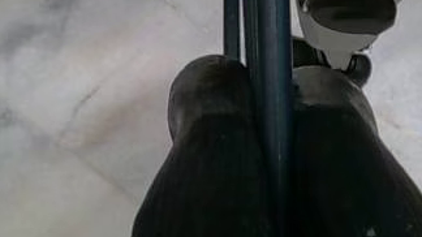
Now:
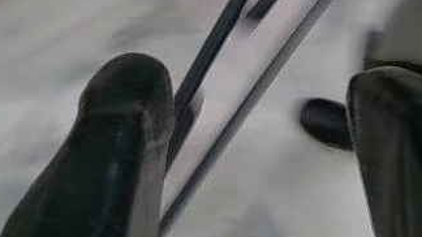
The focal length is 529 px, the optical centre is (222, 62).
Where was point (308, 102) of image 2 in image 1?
hidden
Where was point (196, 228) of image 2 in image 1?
hidden
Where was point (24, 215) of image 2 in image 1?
on the gripper
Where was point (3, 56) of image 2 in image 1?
out of view
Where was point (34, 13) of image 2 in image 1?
out of view
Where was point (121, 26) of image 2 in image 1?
out of view
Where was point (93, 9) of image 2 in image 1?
out of view
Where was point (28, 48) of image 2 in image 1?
out of view
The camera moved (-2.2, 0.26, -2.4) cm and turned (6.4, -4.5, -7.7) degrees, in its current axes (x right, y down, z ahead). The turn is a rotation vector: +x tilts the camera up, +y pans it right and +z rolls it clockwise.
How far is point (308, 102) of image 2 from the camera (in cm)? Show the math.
Same point in image 1: hidden, so can't triangulate
Depth by eye ≈ 86.7 cm
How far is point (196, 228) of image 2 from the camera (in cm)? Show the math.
Same point in image 1: hidden, so can't triangulate
Depth by eye ≈ 79.5 cm
